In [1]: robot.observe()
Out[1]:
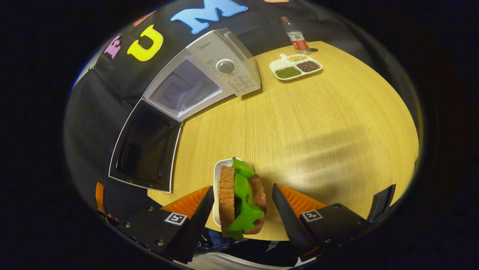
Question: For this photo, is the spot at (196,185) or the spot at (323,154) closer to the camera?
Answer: The spot at (323,154).

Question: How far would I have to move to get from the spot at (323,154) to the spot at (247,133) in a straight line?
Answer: Approximately 6.9 inches.

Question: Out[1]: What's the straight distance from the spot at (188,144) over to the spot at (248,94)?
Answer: Approximately 11.2 inches.

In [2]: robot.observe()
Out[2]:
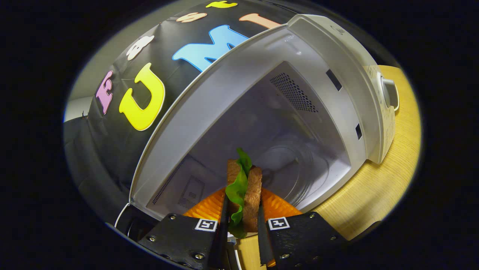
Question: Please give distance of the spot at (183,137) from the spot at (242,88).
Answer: Approximately 2.1 inches.

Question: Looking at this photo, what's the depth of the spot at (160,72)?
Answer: Approximately 14.3 inches.

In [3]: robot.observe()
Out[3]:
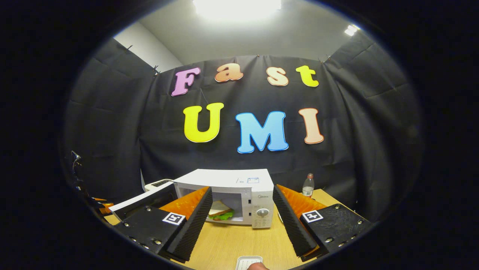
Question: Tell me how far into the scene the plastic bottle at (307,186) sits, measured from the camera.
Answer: Approximately 19.3 inches.

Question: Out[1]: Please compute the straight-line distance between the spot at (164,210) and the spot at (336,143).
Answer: Approximately 10.2 inches.

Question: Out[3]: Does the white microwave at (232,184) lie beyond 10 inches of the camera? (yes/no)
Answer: Yes.

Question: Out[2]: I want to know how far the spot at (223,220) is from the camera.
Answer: Approximately 2.6 inches.

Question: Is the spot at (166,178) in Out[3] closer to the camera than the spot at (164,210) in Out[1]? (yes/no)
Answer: No.

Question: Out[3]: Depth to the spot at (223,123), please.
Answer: Approximately 31.3 inches.

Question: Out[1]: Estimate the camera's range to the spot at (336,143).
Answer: Approximately 6.4 inches.

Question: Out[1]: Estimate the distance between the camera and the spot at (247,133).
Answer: Approximately 11.2 inches.

